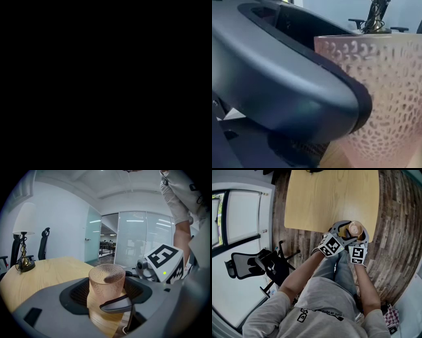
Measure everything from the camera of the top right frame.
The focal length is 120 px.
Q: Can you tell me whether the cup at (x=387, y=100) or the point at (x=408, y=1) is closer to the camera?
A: cup at (x=387, y=100)
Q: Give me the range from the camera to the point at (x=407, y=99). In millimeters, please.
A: 51
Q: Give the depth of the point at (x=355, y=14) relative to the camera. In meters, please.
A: 1.591
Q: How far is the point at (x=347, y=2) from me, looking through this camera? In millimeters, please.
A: 1460
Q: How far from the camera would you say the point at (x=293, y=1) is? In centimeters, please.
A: 139.0
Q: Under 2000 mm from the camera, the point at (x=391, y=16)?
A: Yes
